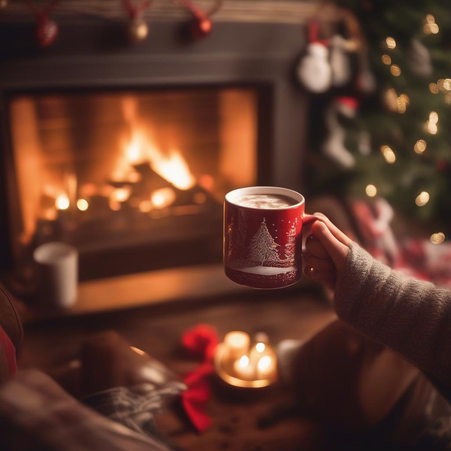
(1) Which is the closer of the two, the red mug @ (263,239) or the white mug on floor @ (57,273)?
Solution: the red mug
(2) Which is the closer of the two, the hot chocolate or the surface at (358,125)?
Solution: the hot chocolate
(3) How far is the surface at (392,153) from where the picture was taken, in cm?
Solution: 153 centimetres
(4) Quick one: depth of the surface at (159,128), in cm?
Solution: 147 centimetres
(5) depth from camera for the surface at (250,327)
Answer in cm.
Solution: 136 centimetres
